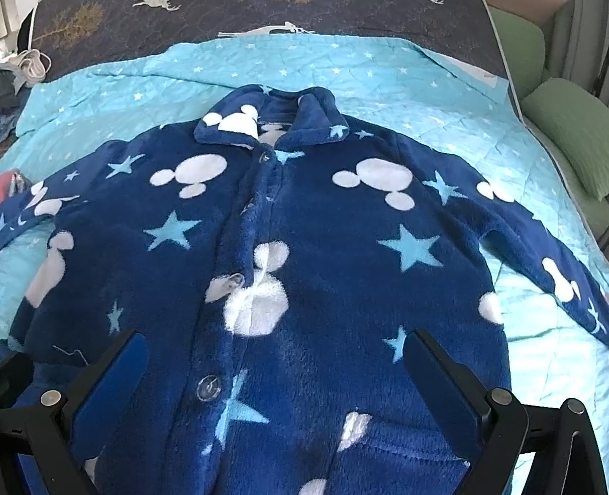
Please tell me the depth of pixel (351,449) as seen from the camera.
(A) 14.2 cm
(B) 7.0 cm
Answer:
A
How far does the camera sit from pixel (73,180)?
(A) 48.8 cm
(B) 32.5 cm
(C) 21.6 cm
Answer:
B
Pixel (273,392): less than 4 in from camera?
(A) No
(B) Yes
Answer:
A
